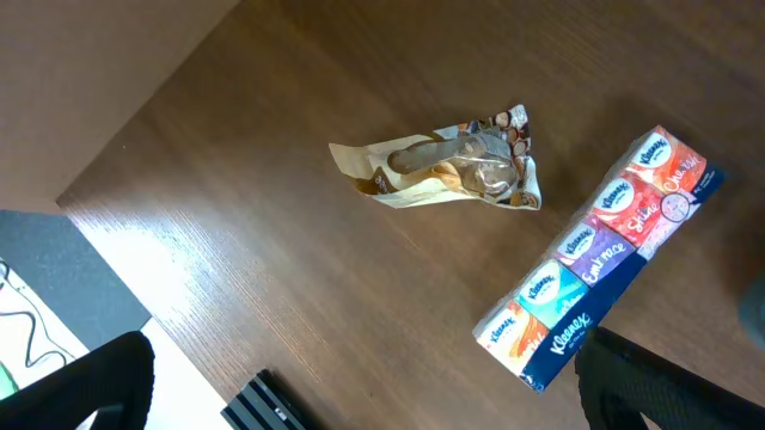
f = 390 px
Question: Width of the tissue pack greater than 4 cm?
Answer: yes

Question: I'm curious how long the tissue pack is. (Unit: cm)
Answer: Roughly 26.3 cm at its longest.

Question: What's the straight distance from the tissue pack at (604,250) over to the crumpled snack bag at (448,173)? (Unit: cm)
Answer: That's roughly 15.9 cm.

